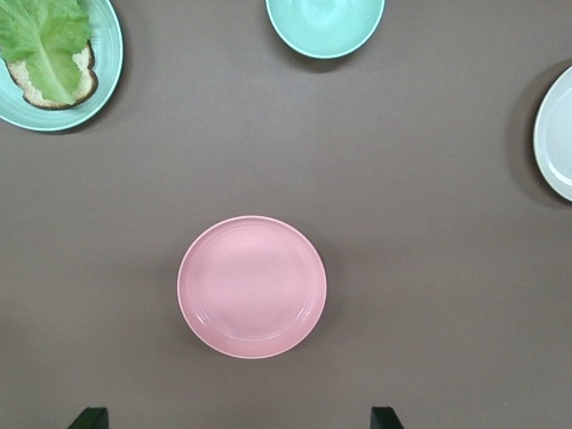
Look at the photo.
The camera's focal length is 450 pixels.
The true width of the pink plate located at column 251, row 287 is 19.6 centimetres.
